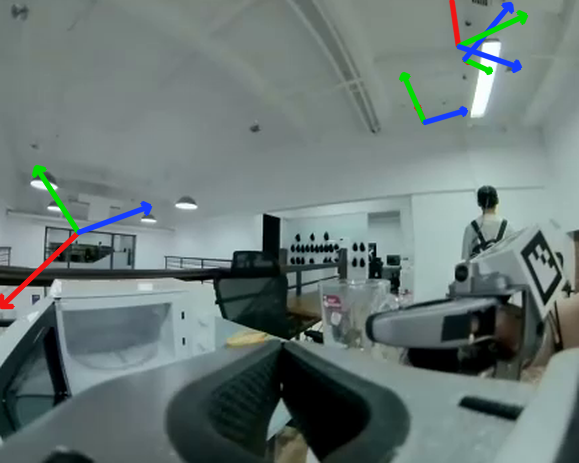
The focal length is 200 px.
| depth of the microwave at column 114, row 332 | 0.50 meters. |
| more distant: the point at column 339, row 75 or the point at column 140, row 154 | The point at column 140, row 154. |
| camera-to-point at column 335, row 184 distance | 3.66 meters. |
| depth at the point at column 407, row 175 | 3.02 meters. |
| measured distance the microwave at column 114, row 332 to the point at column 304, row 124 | 3.78 meters. |
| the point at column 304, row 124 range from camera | 3.39 meters. |
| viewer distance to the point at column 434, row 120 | 2.76 meters. |
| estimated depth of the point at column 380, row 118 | 2.91 meters. |
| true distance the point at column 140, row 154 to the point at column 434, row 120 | 5.93 meters. |
